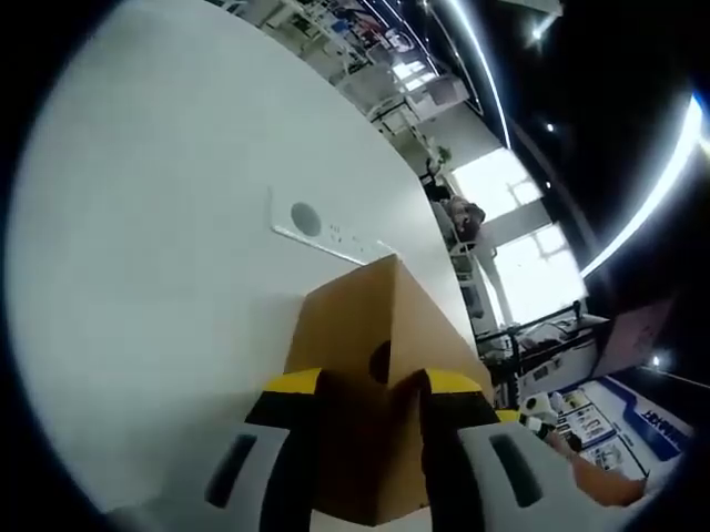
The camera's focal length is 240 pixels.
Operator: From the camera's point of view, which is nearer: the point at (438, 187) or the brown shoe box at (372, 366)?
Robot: The brown shoe box at (372, 366).
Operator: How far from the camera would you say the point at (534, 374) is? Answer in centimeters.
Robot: 62.6cm.
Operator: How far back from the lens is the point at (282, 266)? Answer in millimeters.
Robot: 194mm.
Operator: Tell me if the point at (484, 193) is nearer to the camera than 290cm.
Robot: No.
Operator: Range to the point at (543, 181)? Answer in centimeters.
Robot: 399.8cm.
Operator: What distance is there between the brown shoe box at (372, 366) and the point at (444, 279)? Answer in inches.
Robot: 22.9in.
